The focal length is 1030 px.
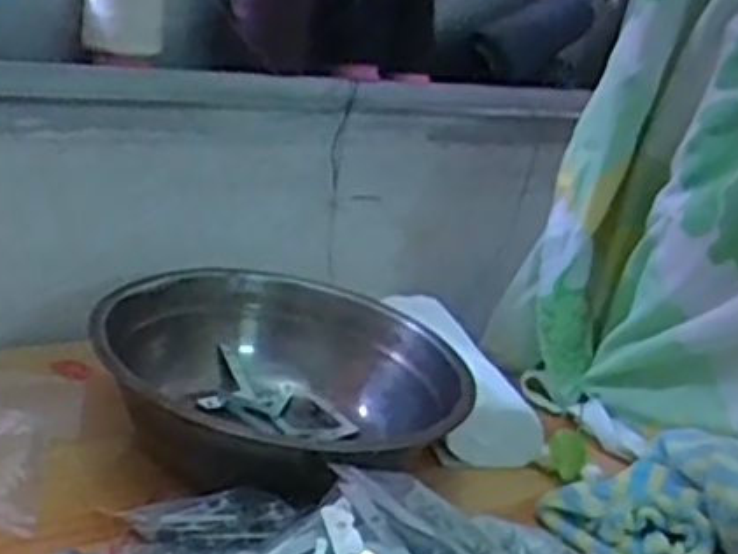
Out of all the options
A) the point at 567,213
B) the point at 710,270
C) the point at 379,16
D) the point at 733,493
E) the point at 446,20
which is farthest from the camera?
the point at 446,20

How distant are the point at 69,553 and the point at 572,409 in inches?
15.27

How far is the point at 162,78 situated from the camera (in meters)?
0.685

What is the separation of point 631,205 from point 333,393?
23.3 cm

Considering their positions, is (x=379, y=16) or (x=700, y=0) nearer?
(x=700, y=0)

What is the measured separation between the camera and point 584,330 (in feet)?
2.478

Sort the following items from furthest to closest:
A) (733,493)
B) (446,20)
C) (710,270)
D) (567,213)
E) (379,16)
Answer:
(446,20) → (379,16) → (567,213) → (710,270) → (733,493)

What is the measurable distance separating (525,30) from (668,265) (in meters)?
0.313

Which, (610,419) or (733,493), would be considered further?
(610,419)

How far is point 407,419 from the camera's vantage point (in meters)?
0.618

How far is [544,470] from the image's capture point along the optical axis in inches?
25.20

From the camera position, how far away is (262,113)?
0.732 meters

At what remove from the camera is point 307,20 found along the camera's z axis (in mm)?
752

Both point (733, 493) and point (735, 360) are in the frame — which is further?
point (735, 360)

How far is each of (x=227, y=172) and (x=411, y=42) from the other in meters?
0.179

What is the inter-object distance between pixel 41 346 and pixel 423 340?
248mm

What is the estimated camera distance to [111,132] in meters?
0.657

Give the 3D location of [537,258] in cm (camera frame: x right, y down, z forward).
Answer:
(11.3, -1.2, 71.6)

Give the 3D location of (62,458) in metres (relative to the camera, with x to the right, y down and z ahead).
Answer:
(-0.167, 0.099, 0.542)

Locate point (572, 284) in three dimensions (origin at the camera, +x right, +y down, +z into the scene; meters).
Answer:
(0.140, 0.006, 0.734)

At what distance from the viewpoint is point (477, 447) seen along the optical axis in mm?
671

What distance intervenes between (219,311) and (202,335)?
20 millimetres

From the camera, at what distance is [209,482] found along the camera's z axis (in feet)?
1.764
